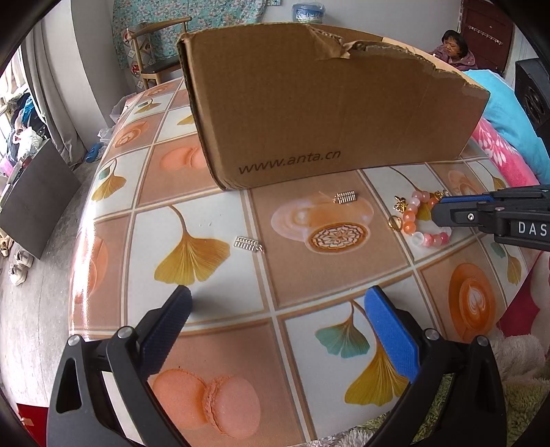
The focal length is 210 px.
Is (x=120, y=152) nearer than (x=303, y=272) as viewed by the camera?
No

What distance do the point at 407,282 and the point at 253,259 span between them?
0.100 m

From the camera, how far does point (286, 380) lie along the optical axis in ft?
0.289

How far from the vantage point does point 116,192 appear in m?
0.159

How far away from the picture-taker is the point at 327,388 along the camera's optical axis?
85mm

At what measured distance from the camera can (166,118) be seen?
9.15 inches

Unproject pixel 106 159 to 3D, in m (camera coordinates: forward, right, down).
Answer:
(0.195, -0.216, -0.092)

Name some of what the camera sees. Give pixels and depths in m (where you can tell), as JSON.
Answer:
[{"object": "pink blanket", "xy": [505, 154]}, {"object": "large open cardboard box", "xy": [327, 113], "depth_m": 0.112}]

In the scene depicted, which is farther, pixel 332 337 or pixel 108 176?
pixel 108 176

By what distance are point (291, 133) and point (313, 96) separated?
2.8 centimetres

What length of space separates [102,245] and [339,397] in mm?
194

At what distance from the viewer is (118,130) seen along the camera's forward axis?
24.2cm

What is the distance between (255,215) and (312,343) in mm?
89

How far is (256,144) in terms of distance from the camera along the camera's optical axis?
0.123 meters

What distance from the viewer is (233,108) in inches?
3.80

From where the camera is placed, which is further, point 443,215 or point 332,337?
point 443,215

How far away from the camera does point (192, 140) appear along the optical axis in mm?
196

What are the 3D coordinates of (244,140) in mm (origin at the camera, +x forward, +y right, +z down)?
(117, -18, -55)
